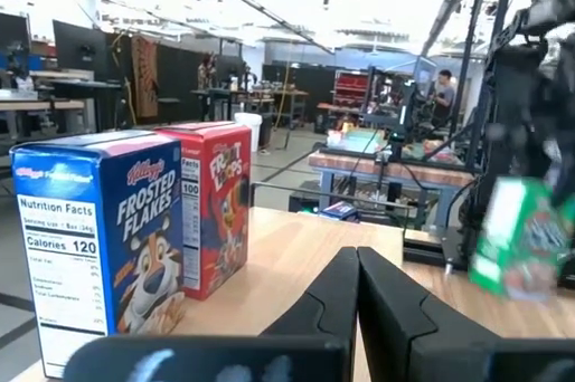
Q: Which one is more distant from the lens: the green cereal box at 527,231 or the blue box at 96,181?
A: The green cereal box sits farther back.
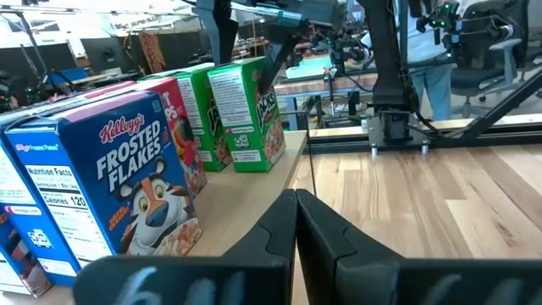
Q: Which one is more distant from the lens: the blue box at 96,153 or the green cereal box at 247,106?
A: The green cereal box sits farther back.
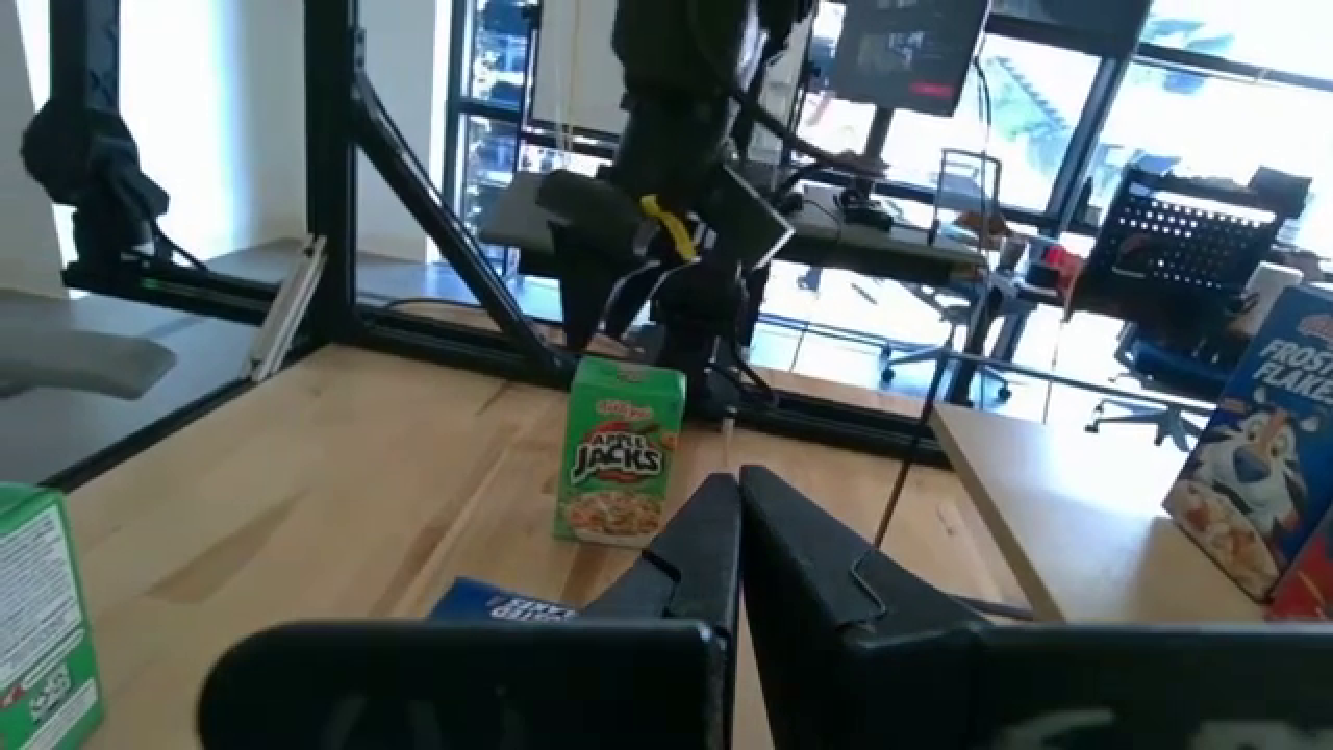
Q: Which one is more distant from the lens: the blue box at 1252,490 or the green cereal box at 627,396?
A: The green cereal box sits farther back.
